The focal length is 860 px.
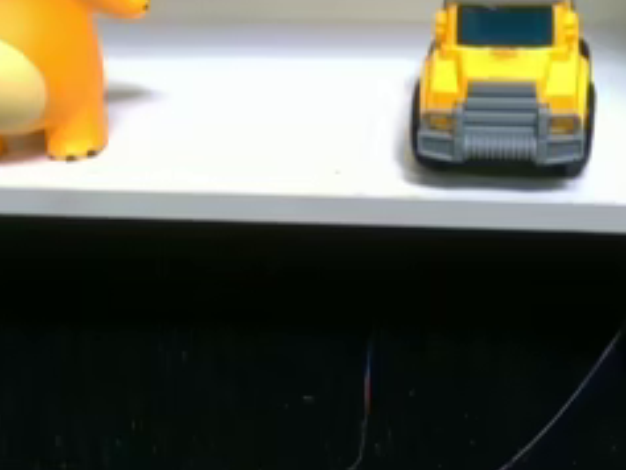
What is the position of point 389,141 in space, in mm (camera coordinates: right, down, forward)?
(31, -37, 342)

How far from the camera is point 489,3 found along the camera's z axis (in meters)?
0.28

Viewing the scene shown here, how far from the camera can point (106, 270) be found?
45.2cm

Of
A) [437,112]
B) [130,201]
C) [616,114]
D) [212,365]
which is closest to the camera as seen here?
[437,112]

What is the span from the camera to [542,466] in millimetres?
304

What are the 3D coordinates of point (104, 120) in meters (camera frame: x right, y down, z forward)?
(-0.080, -0.044, 0.352)

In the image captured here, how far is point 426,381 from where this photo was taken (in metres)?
0.35

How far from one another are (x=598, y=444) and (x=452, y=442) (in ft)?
0.18

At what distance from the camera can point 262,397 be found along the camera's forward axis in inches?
13.91

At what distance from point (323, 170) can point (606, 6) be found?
0.721 ft

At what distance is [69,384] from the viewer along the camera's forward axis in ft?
1.23

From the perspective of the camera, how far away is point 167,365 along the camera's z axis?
0.38 m

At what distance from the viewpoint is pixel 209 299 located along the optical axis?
421mm

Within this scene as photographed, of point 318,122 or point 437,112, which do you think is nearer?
point 437,112

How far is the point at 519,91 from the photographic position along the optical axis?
27.7 centimetres

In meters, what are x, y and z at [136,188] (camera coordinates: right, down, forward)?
(-0.062, -0.016, 0.322)

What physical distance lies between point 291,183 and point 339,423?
3.79 inches

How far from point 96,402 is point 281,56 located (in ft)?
0.62

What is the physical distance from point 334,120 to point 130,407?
14.5cm

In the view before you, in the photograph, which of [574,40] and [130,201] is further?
[130,201]

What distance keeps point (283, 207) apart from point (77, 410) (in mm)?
126

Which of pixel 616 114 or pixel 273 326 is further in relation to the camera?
pixel 273 326

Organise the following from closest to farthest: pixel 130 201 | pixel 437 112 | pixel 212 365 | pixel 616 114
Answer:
pixel 437 112
pixel 130 201
pixel 616 114
pixel 212 365
